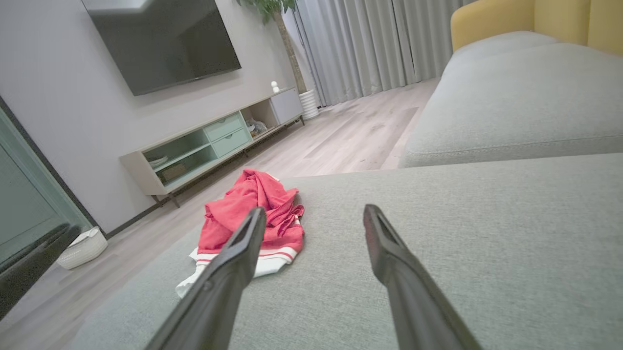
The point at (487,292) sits 0.16m from the camera.
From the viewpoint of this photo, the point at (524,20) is 1.93m away.
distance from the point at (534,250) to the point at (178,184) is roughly 2.08m
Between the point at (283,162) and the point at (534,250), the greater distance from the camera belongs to the point at (283,162).
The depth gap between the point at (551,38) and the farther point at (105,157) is 0.57m.
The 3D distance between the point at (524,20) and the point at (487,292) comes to 2.70m.
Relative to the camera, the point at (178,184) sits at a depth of 1.87m.
